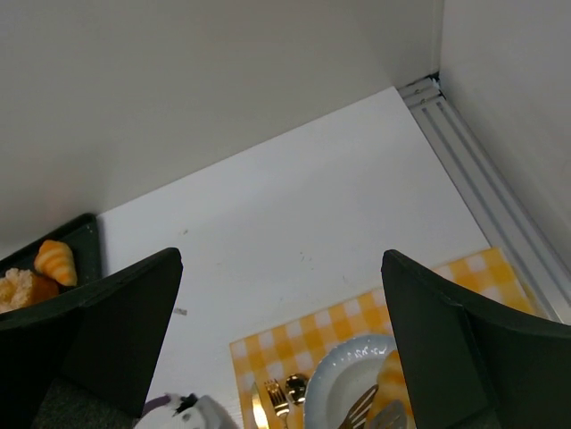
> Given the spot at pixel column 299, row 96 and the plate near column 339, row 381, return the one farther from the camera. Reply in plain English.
In this photo, of the spot at pixel column 299, row 96 and the plate near column 339, row 381, the more distant one is the spot at pixel column 299, row 96.
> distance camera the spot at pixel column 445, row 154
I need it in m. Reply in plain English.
The range from the camera to the spot at pixel column 445, row 154 is 0.644 m.
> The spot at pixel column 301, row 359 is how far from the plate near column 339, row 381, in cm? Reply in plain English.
As the crow flies, the plate near column 339, row 381 to the spot at pixel column 301, row 359 is 7.1 cm.
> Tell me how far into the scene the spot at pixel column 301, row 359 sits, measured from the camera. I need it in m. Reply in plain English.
The spot at pixel column 301, row 359 lies at roughly 0.547 m from the camera.
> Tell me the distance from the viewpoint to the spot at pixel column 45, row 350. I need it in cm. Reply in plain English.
From the lens, the spot at pixel column 45, row 350 is about 7.2 cm away.
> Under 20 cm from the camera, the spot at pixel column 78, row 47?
no
